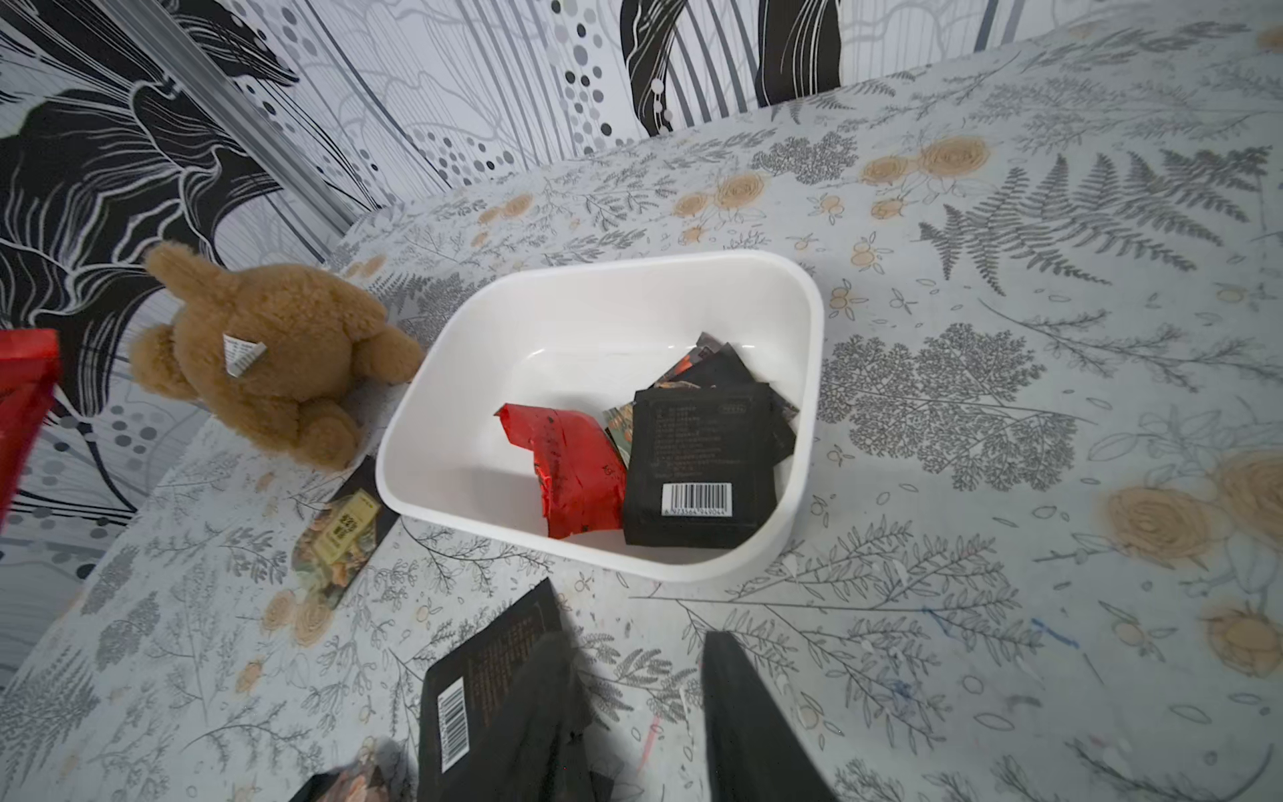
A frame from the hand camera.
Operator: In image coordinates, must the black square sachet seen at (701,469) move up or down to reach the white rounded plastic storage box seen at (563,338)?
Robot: up
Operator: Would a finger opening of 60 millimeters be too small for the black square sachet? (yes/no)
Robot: yes
